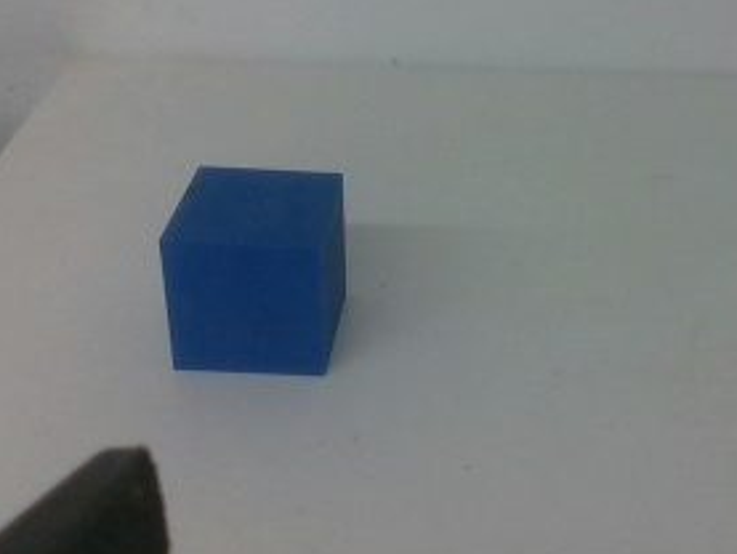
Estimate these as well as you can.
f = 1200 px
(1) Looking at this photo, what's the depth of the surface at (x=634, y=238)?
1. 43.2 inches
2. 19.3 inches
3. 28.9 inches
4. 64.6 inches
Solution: 2
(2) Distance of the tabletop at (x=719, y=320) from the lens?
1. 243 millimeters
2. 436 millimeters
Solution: 2
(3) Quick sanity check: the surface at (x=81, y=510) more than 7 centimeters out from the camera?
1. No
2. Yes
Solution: 2
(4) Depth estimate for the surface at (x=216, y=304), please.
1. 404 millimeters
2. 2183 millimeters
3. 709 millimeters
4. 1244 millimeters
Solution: 1
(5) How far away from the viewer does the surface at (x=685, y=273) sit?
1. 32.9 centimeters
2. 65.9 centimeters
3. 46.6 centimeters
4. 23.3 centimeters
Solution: 3
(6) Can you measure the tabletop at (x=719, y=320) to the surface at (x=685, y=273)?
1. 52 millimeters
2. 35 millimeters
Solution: 2
